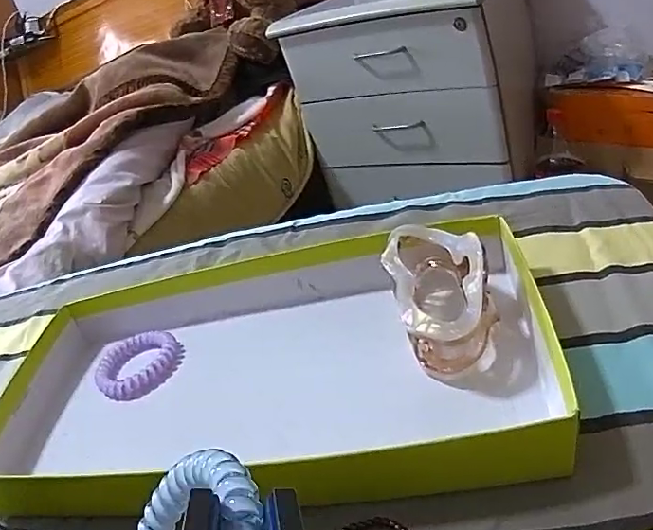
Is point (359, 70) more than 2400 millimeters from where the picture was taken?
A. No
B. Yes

A

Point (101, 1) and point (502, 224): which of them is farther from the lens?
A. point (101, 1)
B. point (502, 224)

A

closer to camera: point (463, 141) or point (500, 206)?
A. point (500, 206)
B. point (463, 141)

A

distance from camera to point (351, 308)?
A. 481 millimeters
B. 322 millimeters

B

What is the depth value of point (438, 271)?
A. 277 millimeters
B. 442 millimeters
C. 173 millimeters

A

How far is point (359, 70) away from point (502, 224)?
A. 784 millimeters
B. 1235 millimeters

A

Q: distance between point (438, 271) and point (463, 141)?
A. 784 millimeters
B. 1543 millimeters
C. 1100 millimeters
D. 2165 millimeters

A

